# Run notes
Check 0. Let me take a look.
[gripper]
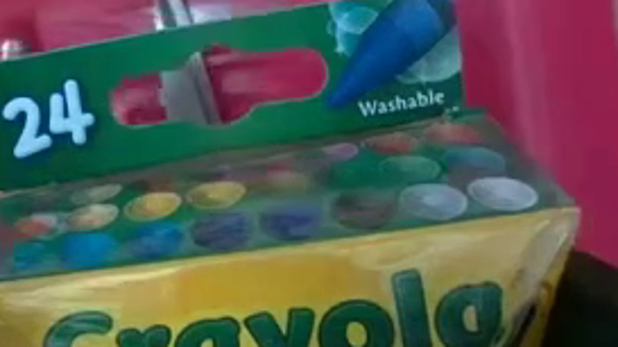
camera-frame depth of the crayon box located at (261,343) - 8.3 cm
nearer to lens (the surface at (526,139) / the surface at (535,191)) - the surface at (535,191)
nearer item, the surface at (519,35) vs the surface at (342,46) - the surface at (342,46)
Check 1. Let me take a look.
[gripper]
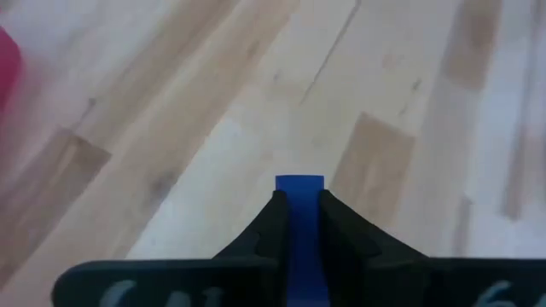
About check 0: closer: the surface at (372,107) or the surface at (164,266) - the surface at (164,266)
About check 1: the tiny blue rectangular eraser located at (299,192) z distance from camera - 10.5 cm
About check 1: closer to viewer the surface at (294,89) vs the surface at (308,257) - the surface at (308,257)
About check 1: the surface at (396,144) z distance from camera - 20.0 cm
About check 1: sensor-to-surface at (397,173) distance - 19.1 cm
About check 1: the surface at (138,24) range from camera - 21.1 cm
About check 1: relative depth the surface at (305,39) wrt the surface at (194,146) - 4.6 cm
